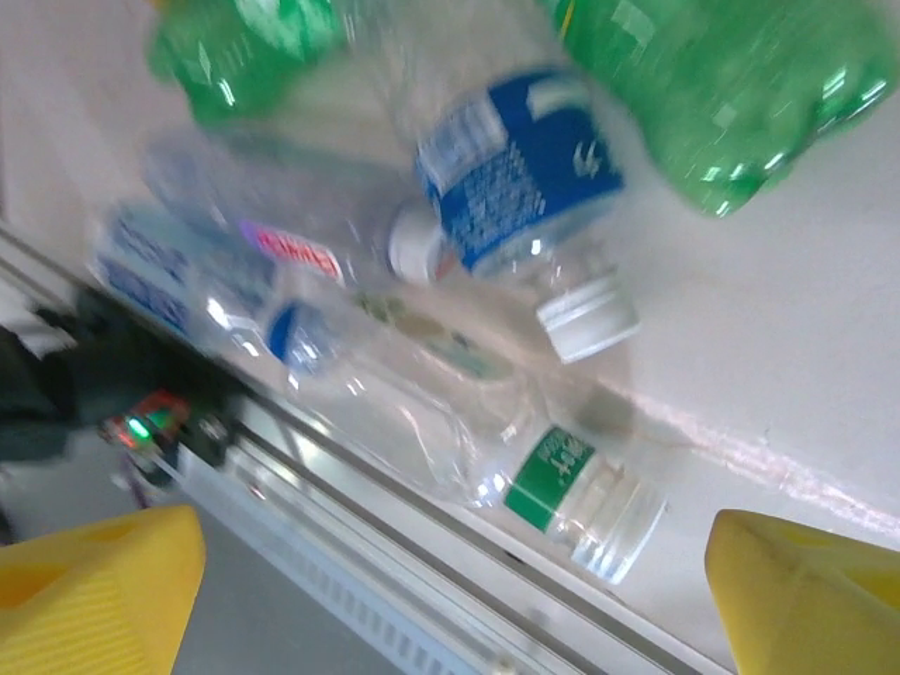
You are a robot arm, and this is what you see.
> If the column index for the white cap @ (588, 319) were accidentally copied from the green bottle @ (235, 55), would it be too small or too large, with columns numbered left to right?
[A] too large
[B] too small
B
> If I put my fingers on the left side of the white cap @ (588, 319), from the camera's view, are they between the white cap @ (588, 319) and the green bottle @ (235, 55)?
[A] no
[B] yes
B
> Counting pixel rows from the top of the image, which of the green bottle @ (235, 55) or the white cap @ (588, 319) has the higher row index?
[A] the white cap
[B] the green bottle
A
